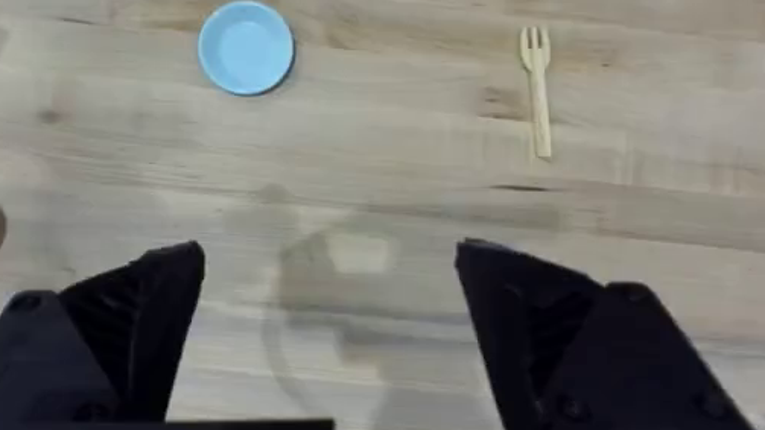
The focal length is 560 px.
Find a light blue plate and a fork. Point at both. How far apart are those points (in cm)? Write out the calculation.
Light blue plate: pixel (247, 49), depth ≈ 47.0 cm
Fork: pixel (534, 41), depth ≈ 48.0 cm
Offset across the image ≈ 24.7 cm
Depth offset = 48.0 - 47.0 = 1.0 cm
Distance = sqrt(offset across the image^2 + depth offset^2) = sqrt(24.7^2 + 1.0^2) = 24.7 cm
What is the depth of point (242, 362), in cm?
46.5
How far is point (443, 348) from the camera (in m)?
0.471
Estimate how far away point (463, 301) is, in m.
0.472
